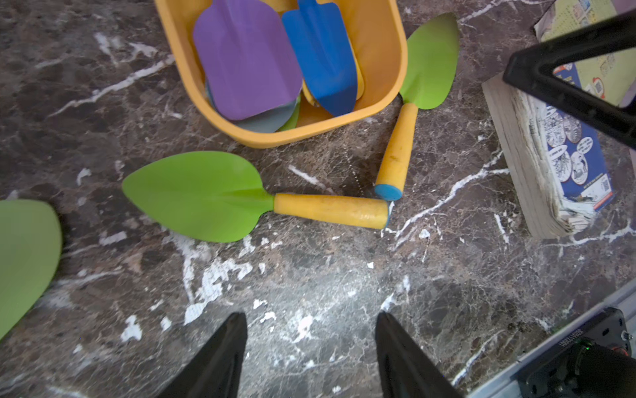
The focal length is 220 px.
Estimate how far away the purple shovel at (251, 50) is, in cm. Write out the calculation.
Physical size ≈ 7.0 cm
Edges: (203, 68), (288, 38)
Apparent size = √((288 − 203)² + (68 − 38)²) = 90 px
Depth = focal length × physical size / apparent size = 220 × 7.0 / 90 = 17.1 cm
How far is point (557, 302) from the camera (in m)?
0.297
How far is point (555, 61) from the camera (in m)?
0.130
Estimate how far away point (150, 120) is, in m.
0.187
